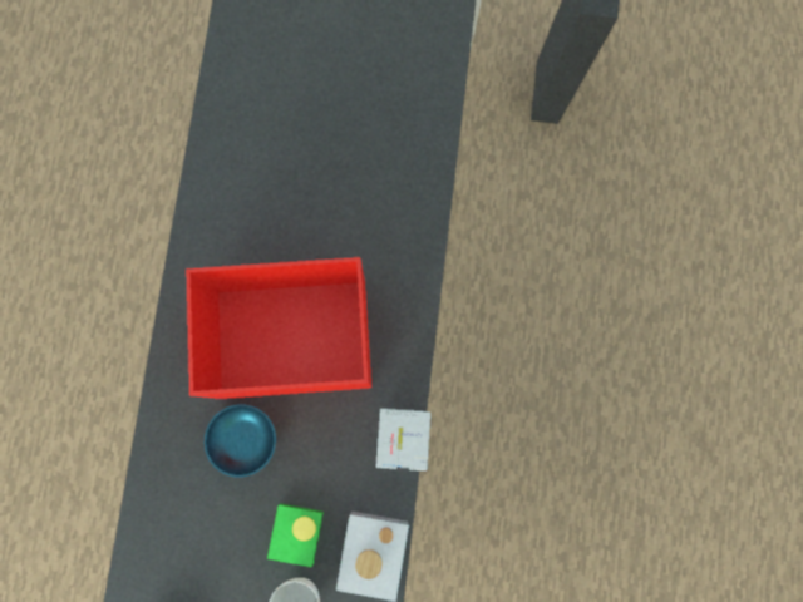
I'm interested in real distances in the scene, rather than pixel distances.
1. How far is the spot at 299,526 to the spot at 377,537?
13.3 cm
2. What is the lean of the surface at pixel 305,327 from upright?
90 degrees
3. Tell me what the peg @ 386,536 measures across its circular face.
2.4 cm
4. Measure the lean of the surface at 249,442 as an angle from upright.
90 degrees
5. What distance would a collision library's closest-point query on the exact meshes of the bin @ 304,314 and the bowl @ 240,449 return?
1.4 cm
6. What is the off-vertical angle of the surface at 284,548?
90 degrees
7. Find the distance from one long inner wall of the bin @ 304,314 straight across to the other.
18.3 cm
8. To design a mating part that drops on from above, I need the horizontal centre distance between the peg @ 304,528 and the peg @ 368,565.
12.2 cm
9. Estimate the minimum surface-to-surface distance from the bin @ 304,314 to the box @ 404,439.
4.4 cm
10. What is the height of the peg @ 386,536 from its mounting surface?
1.9 cm
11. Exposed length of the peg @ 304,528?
0.7 cm
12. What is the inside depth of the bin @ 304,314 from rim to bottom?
19.0 cm
